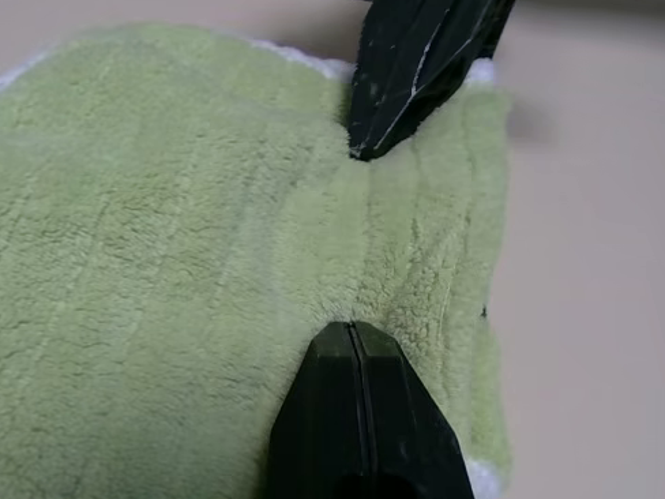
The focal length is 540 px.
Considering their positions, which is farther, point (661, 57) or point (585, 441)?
point (661, 57)

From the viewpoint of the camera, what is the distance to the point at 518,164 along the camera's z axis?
18.2cm

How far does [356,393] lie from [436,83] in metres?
0.093

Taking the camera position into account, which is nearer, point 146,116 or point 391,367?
point 391,367

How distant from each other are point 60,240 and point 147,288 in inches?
1.28

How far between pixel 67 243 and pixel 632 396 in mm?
162

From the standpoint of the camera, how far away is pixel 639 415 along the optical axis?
0.402ft

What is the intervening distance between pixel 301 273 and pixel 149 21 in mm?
108

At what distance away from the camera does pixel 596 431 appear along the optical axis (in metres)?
0.119

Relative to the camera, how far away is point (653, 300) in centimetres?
14.3

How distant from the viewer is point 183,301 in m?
0.162

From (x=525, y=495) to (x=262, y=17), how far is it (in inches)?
7.01

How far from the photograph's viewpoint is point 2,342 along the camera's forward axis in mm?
144

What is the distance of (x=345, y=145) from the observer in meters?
0.213

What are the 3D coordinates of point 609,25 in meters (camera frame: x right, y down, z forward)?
(0.110, -0.089, 0.225)

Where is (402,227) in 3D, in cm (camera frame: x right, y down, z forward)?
(2.4, -0.7, 19.3)

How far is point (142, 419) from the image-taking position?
13.9 cm

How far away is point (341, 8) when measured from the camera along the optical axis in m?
0.212

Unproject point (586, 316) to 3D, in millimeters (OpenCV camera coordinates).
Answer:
(63, 17, 138)

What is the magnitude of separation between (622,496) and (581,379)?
26 mm

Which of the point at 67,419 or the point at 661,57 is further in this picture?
the point at 661,57
